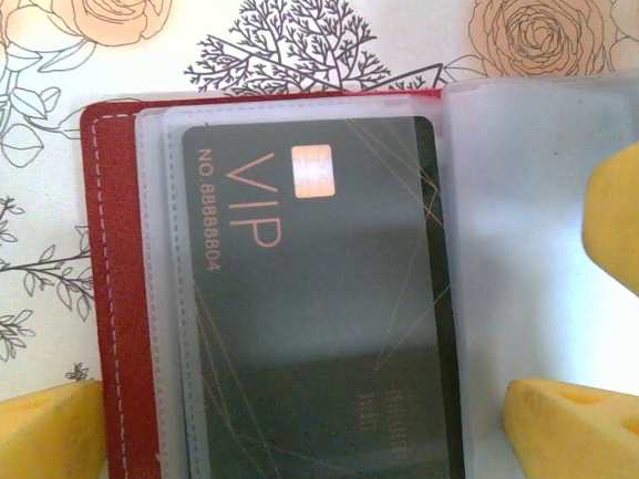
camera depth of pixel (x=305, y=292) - 3.4 inches
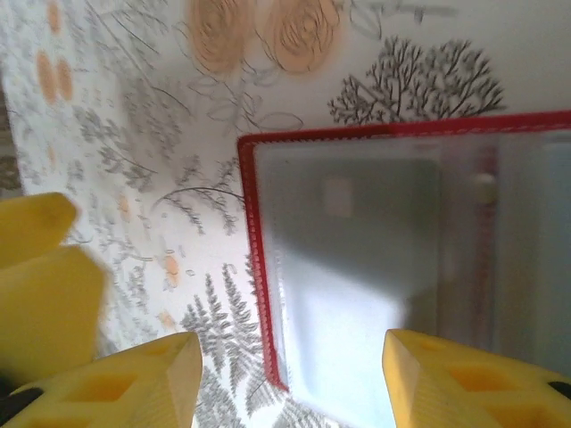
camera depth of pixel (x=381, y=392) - 4.5 inches
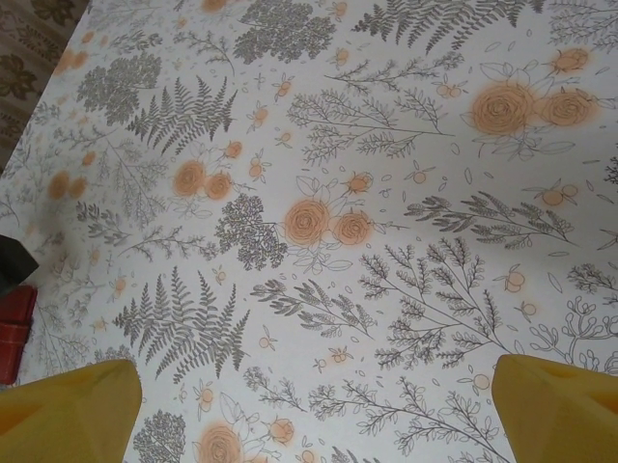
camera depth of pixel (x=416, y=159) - 11.6 inches
